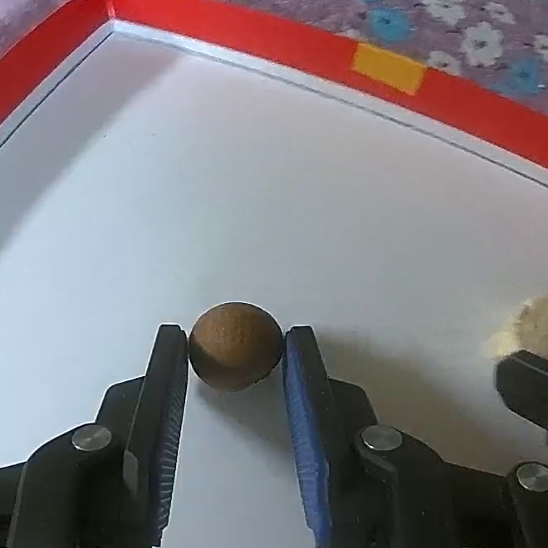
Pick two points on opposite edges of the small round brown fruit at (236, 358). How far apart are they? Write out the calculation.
Actual size ≈ 2.0 cm
Endpoints: (233, 302), (238, 390)
Size in the image = √((238 - 233)² + (390 - 302)²) = 88 px
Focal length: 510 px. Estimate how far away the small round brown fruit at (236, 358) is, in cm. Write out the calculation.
Distance = focal length × actual size / size in the image = 510 × 2.0 / 88 = 11.6 cm
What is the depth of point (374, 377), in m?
0.130
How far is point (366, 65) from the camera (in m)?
0.171
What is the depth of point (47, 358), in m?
0.134
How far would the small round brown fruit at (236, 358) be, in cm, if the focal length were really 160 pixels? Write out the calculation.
Distance = focal length × actual size / size in the image = 160 × 2.0 / 88 = 3.6 cm
